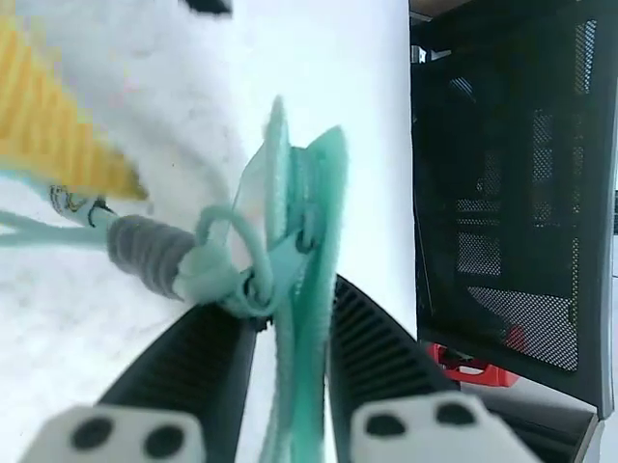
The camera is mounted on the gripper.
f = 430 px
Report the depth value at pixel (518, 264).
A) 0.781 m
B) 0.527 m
B
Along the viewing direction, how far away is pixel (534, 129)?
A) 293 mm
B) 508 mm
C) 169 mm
B
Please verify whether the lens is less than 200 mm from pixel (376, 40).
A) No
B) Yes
A
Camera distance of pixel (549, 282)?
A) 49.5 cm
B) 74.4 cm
A
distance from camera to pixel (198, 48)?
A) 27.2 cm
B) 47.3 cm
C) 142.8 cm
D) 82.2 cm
A
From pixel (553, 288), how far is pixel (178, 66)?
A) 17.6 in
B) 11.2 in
A
